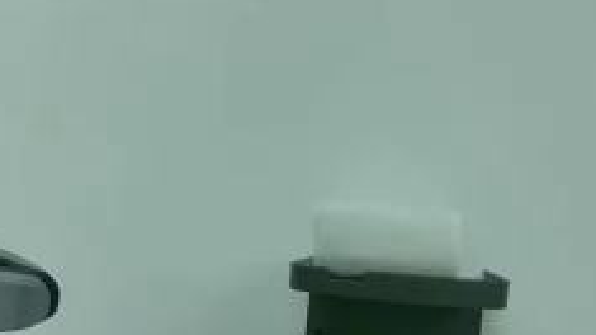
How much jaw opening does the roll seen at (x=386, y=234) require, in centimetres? approximately 5 centimetres
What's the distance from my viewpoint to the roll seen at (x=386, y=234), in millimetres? approximately 265 millimetres
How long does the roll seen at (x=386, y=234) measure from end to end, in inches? approximately 4 inches
